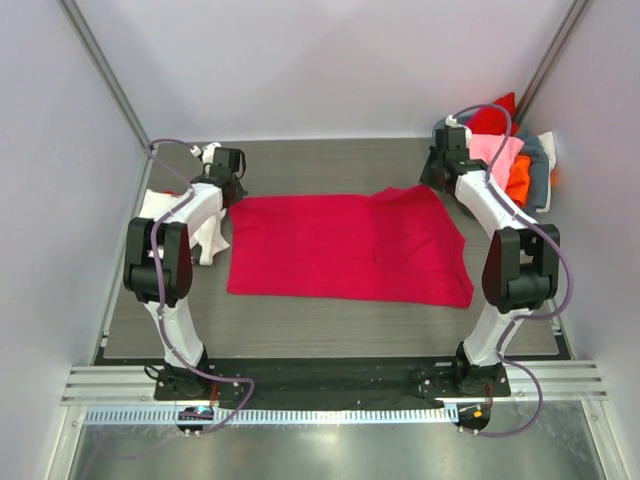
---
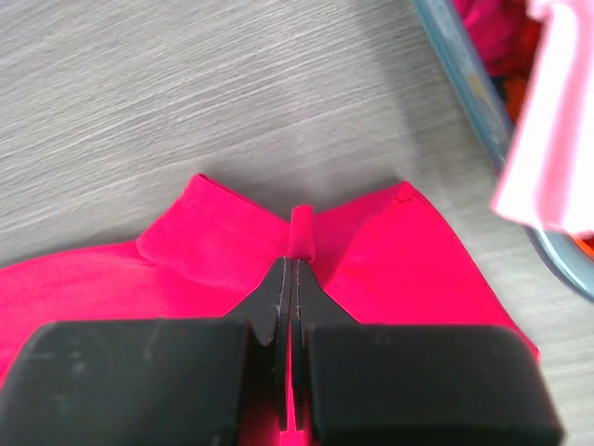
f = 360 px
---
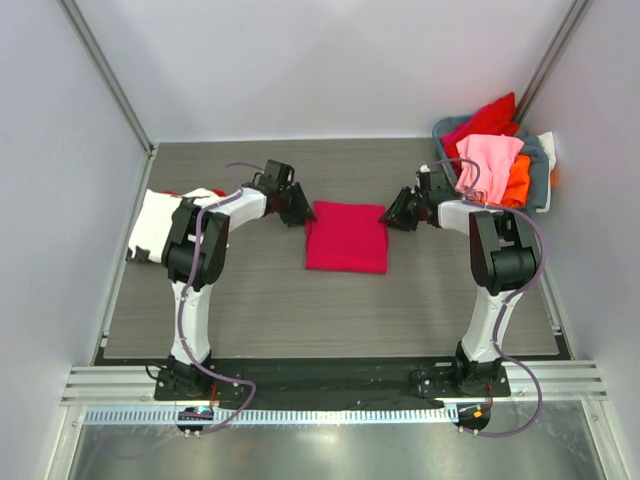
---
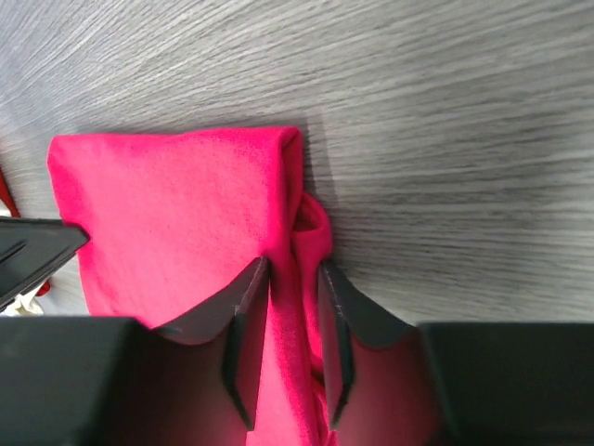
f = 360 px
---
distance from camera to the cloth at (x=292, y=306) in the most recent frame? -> 14.1 cm
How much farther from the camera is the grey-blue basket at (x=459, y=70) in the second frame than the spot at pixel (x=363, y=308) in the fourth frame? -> 7.9 cm
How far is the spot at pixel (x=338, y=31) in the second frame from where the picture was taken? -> 25.1 cm
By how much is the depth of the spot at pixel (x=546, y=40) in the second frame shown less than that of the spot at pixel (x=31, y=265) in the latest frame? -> 9.3 cm
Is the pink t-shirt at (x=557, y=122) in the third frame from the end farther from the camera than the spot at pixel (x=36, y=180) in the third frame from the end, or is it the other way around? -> the spot at pixel (x=36, y=180) in the third frame from the end
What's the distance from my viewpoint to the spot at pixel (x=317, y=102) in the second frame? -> 25.9 cm
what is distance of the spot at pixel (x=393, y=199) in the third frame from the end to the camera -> 24.6 cm
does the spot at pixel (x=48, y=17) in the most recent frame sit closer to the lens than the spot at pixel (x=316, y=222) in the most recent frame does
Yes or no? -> no
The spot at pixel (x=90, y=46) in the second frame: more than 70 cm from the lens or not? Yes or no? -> no
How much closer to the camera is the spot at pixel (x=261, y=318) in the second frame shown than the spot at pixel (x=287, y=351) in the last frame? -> 6.5 cm
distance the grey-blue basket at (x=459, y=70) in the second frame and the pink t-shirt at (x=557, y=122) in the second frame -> 4.9 cm
